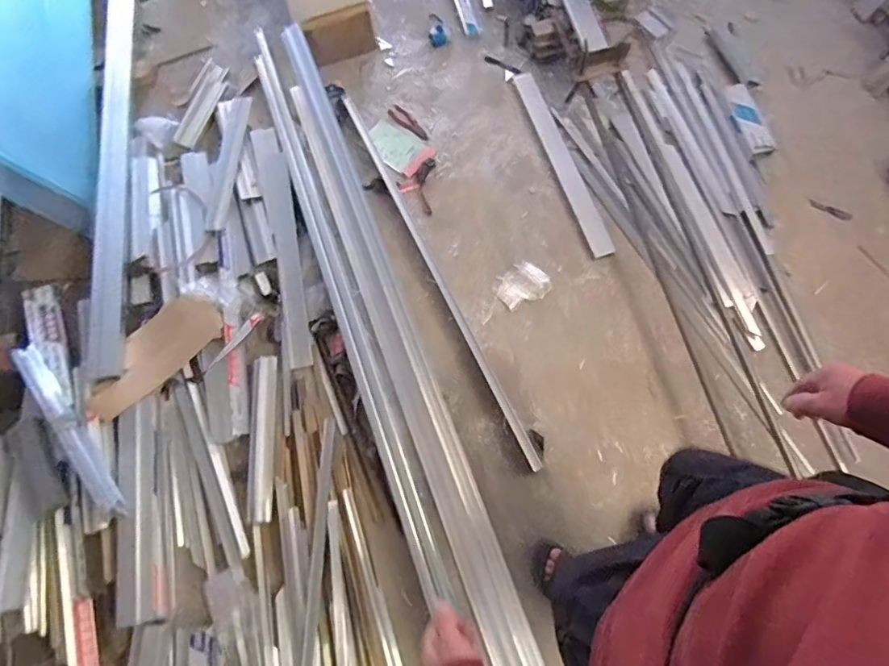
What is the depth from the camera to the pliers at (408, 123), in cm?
165.9
